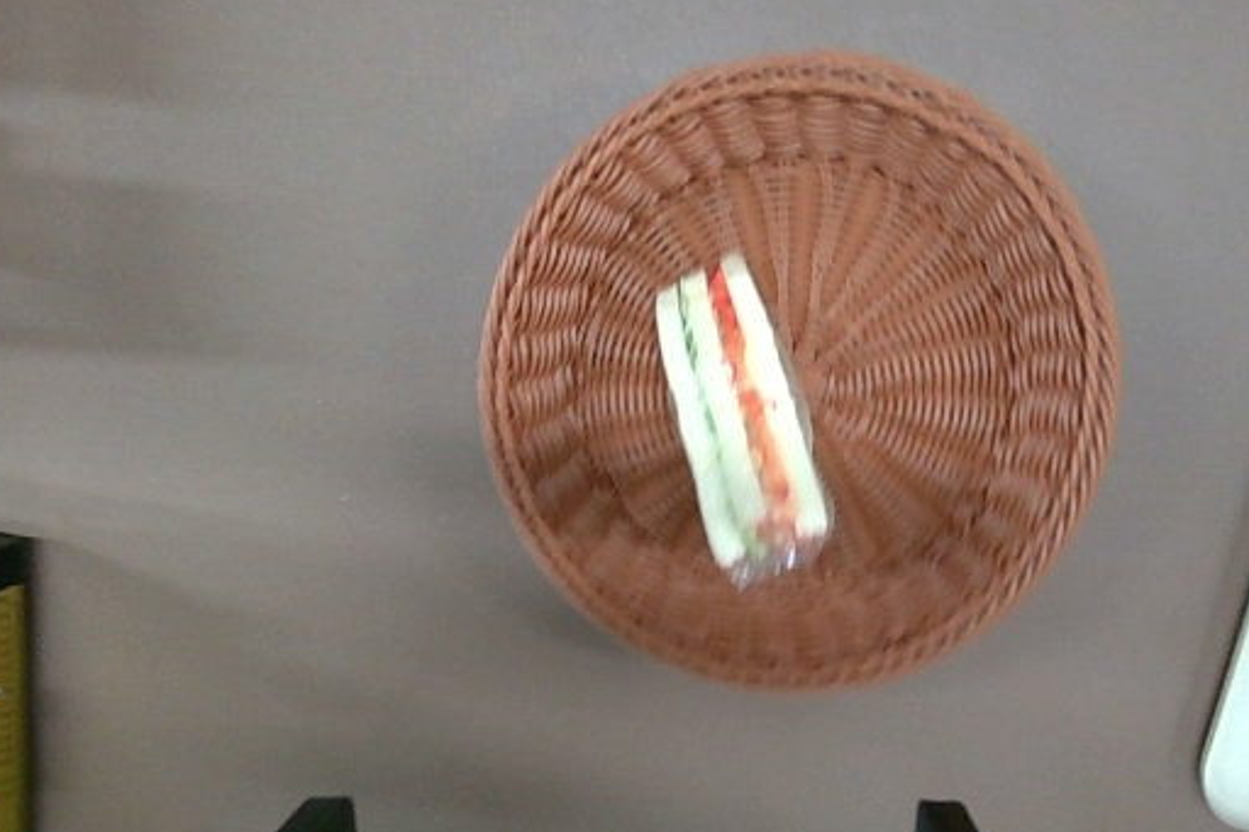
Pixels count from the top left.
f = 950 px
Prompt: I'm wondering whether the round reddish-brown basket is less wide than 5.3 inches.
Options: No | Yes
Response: No

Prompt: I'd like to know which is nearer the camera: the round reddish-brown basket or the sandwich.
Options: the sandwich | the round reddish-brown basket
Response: the sandwich

